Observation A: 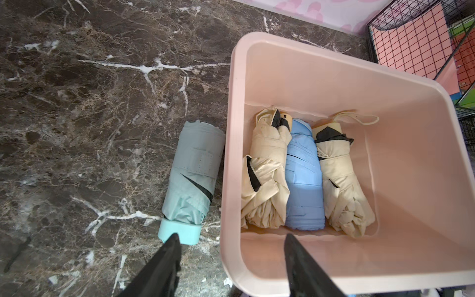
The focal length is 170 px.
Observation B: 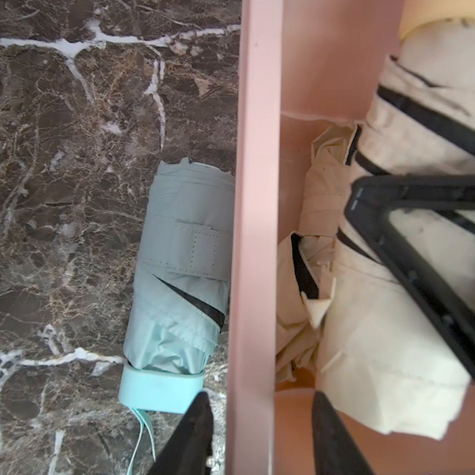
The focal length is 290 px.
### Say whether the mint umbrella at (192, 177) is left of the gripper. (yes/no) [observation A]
Yes

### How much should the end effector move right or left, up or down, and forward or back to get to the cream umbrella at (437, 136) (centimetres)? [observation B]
right by 5.6, up by 7.6, forward by 3.4

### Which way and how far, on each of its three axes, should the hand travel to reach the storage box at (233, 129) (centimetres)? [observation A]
right by 0.1, up by 3.9, forward by 6.6

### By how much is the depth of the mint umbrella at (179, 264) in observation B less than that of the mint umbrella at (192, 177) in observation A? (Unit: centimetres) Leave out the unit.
4.1

